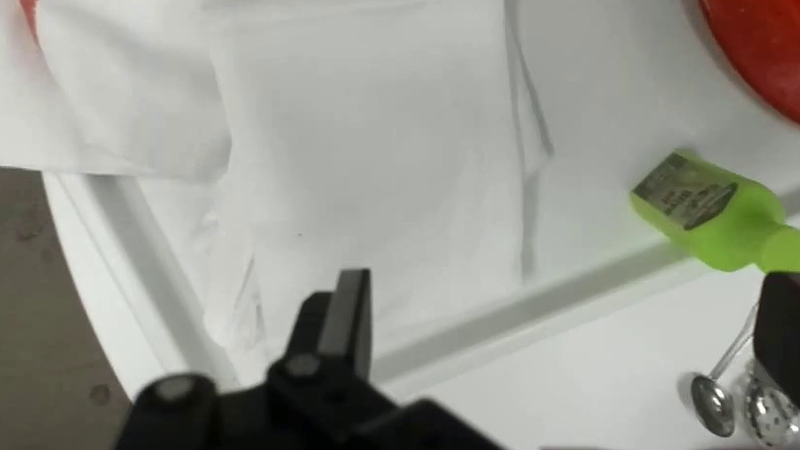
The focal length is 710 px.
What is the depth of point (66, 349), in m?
1.125
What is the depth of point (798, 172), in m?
0.401
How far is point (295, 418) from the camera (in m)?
0.108
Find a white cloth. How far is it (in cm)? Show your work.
Pixel: (369, 59)
Edges: (227, 183), (529, 108)
Apparent span = √((529 − 227)² + (183 − 108)²) = 311 px
True span ≈ 15.4 cm
Depth = focal length × true span ÷ apparent span = 710 × 15.4 ÷ 311 = 35.2 cm
